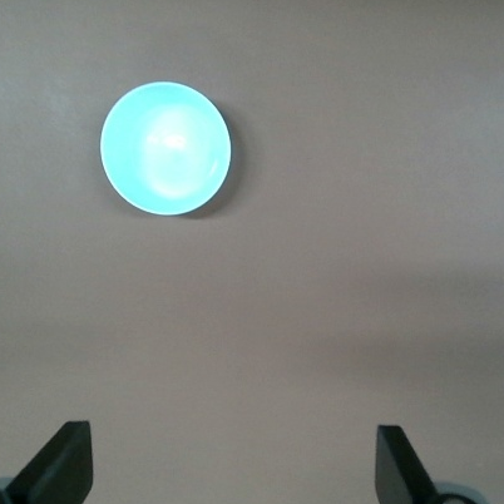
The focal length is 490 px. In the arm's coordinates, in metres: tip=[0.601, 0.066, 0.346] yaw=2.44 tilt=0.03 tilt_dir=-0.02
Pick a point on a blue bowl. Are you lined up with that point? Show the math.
Blue bowl: pixel (166, 148)
Where the gripper would land: (264, 271)
Offset right in the picture ≈ -0.097 m
Offset up in the picture ≈ 0.127 m
Picture right, in the arm's axes = (cos(yaw), sin(yaw)) = (cos(2.44), sin(2.44)) = (-0.764, 0.645)
Picture up, in the arm's axes = (-sin(yaw), cos(yaw)) = (-0.645, -0.764)
Move = offset right * picture right + offset up * picture up = -0.097 * (-0.764, 0.645) + 0.127 * (-0.645, -0.764) = (-0.008, -0.160) m
Goal = tip + move = (0.601, 0.066) + (-0.008, -0.160) = (0.593, -0.094) m
Length of the move = sqrt((-0.008)^2 + (-0.160)^2) = 0.160 m
Lined up (within 0.02 m)? 0.160 >= 0.02, so no
